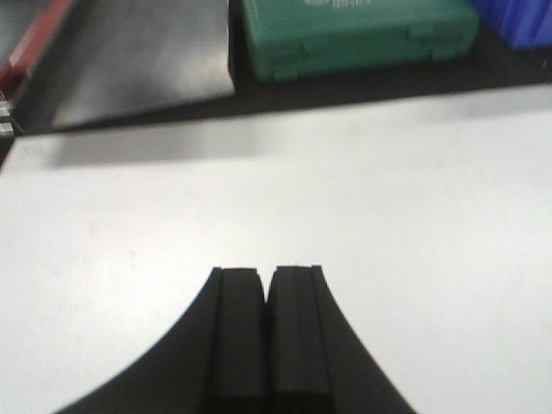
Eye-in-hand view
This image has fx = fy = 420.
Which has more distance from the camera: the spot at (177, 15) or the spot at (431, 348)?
spot at (177, 15)
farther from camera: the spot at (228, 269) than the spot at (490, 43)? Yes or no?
No.
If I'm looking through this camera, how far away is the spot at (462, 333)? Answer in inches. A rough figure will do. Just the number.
16
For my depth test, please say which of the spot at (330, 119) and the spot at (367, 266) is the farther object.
spot at (330, 119)
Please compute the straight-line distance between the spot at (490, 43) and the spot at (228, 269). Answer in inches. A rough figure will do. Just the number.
29
